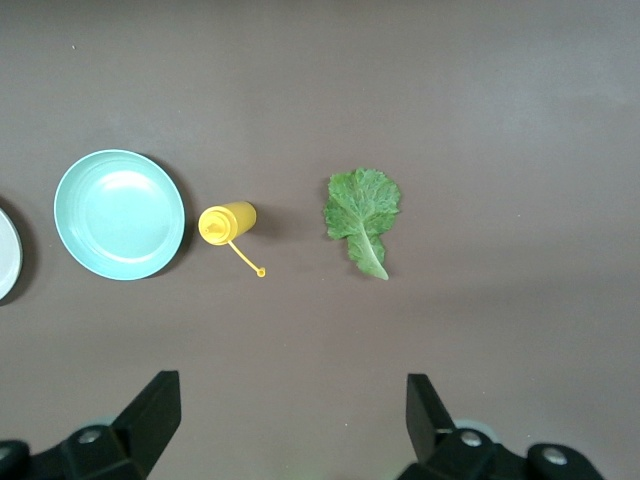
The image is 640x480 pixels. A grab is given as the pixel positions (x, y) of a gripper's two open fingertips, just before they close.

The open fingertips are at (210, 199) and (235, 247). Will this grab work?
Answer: Yes

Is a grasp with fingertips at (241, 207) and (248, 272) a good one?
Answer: No

